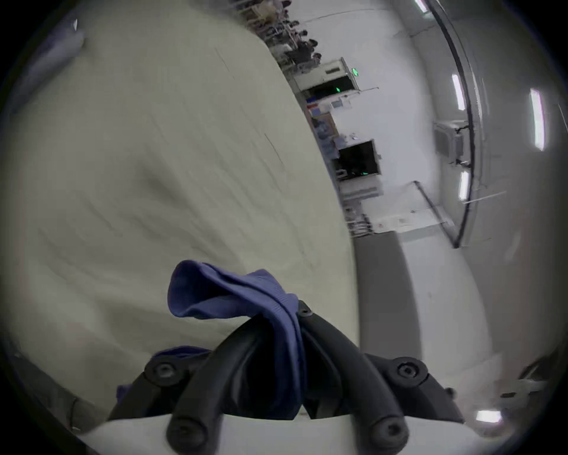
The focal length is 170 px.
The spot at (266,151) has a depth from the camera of 0.433 metres.
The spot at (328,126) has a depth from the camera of 5.312 metres.
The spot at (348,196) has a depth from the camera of 6.565 metres.
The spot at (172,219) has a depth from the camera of 0.184 metres.
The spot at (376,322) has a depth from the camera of 1.003 metres.
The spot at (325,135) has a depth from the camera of 5.402 metres.
